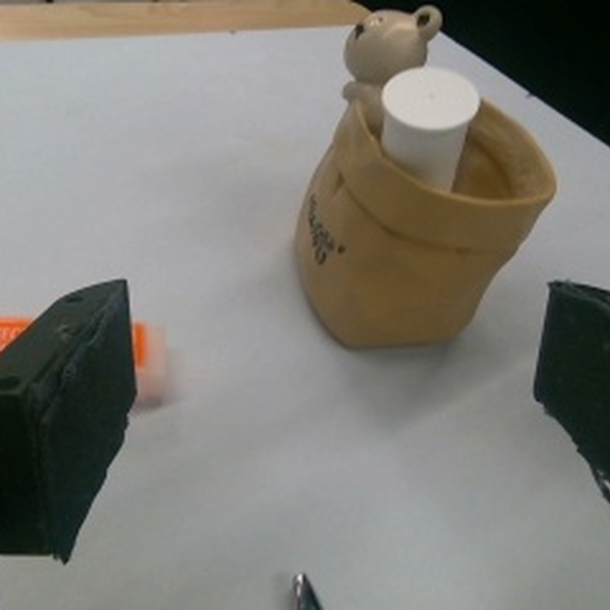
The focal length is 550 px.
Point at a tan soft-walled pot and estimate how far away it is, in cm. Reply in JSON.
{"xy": [405, 247], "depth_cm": 17.3}
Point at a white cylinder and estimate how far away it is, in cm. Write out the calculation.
Position in the image: (430, 100)
Opposite edges: (406, 168), (440, 70)
Span in pixels = √((440 - 406)² + (168 - 70)²) = 104 px
True span ≈ 3.0 cm
Depth = focal length · true span / span in pixels = 550 · 3.0 / 104 = 15.9 cm
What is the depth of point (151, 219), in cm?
24.1
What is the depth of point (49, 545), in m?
0.069
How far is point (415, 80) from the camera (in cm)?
15.8
